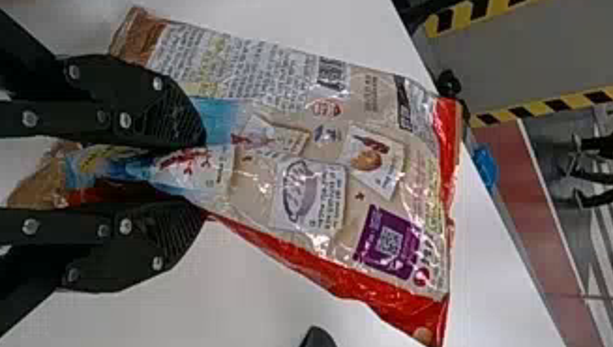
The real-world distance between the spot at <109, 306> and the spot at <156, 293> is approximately 2.8 cm.
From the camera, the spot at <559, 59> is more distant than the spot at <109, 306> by 164.5 cm.
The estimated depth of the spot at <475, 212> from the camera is 61.2 cm.
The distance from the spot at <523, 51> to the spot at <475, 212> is 171.6 cm.
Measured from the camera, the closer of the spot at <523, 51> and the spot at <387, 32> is the spot at <387, 32>.
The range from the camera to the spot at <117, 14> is 25.6 cm.
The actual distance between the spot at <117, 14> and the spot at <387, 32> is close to 32.4 cm.
